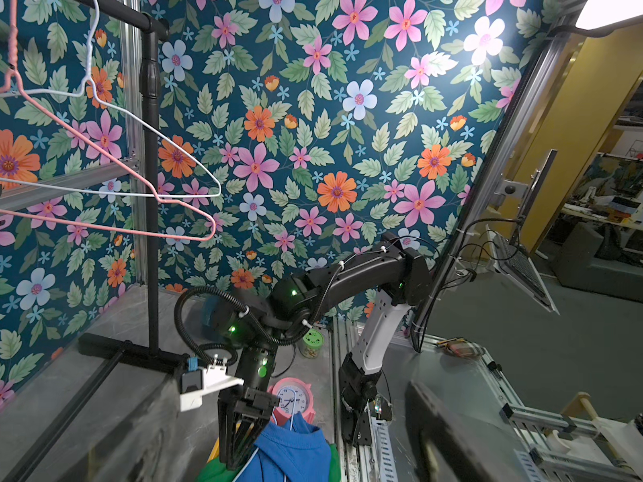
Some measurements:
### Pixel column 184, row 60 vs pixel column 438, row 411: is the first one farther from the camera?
Yes.

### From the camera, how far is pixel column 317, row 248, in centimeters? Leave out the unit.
94.7

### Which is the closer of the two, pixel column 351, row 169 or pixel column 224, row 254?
pixel column 351, row 169

